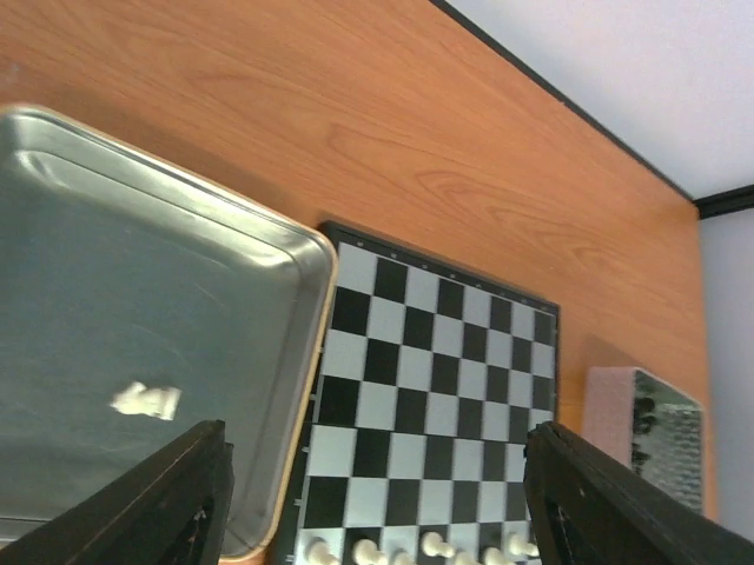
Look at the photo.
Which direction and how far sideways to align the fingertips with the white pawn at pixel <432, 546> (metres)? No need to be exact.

right by 0.04 metres

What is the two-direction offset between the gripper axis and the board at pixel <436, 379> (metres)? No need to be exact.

right by 0.05 metres / down by 0.15 metres

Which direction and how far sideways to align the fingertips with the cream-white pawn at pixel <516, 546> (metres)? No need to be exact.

right by 0.11 metres

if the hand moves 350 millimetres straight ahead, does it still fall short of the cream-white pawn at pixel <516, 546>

no

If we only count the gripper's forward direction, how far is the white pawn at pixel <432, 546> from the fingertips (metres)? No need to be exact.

about 0.15 metres

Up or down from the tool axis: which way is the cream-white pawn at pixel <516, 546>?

down

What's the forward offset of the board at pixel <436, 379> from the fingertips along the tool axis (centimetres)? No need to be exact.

about 23 centimetres

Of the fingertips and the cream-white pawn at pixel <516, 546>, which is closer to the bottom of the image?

the cream-white pawn at pixel <516, 546>

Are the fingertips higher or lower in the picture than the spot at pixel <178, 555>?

higher

